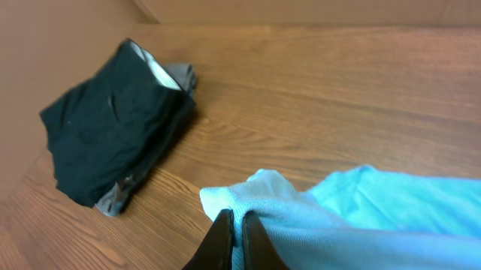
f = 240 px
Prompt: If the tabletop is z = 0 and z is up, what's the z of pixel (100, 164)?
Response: Approximately 0.097 meters.

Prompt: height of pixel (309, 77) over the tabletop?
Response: Approximately 0.000 meters.

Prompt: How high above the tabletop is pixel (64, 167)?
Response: Approximately 0.099 meters.

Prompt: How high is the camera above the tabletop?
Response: Approximately 0.347 meters.

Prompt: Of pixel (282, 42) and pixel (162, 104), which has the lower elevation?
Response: Pixel (282, 42).

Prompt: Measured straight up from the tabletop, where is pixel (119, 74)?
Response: Approximately 0.113 meters.

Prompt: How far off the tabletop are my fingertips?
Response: Approximately 0.255 meters.

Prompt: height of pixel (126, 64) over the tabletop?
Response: Approximately 0.118 meters.

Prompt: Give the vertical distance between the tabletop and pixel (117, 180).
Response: Approximately 0.072 meters.

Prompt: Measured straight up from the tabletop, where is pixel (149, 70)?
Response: Approximately 0.108 meters.

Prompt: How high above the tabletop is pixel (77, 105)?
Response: Approximately 0.104 meters.

